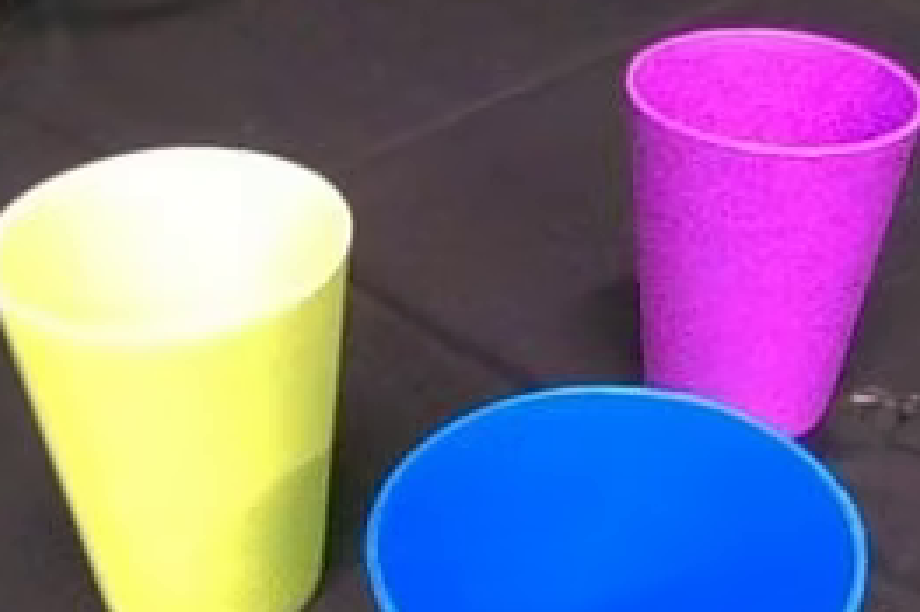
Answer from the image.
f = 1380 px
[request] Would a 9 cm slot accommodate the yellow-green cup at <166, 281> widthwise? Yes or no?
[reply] Yes
